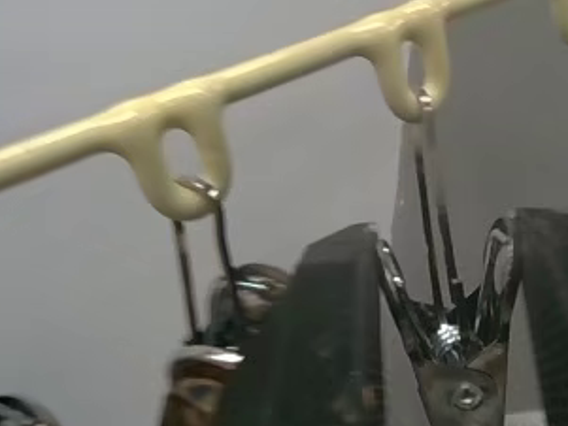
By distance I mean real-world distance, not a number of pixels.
The distance from pixel (x=304, y=283) to pixel (x=495, y=262) is 0.031 meters.
The z-distance from the camera to pixel (x=304, y=283) is 0.088 meters.
From the lens, pixel (x=521, y=270) is about 0.089 meters away.
The estimated distance from pixel (x=455, y=357) to pixel (x=501, y=249) is 0.017 meters.
From pixel (x=521, y=270) to pixel (x=221, y=102) it is 0.048 meters.
The estimated depth of pixel (x=455, y=357) from the camera is 0.103 meters.
